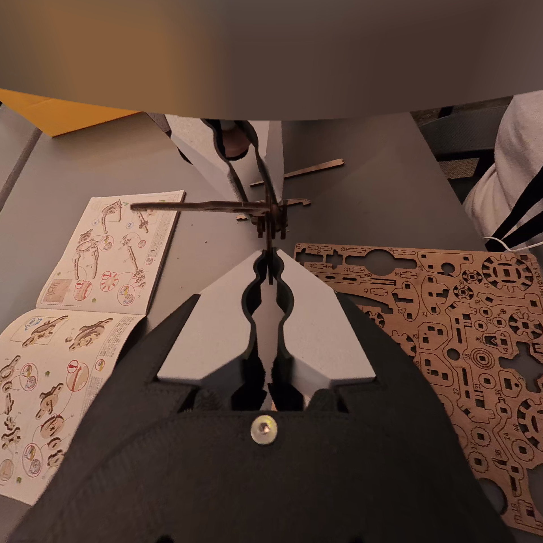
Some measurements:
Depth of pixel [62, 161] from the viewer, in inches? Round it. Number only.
14
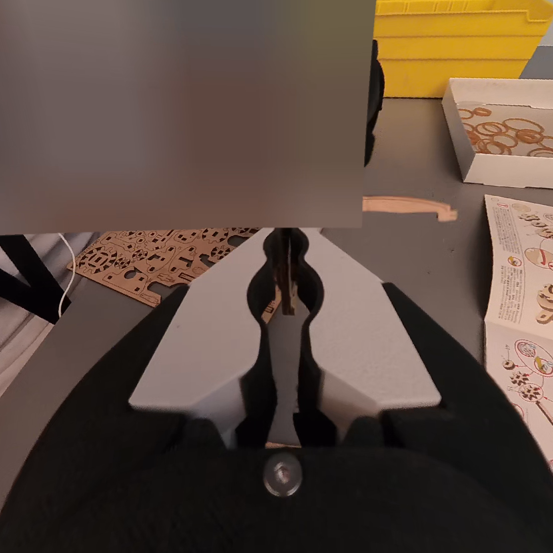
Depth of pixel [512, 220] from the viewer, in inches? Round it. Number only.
10
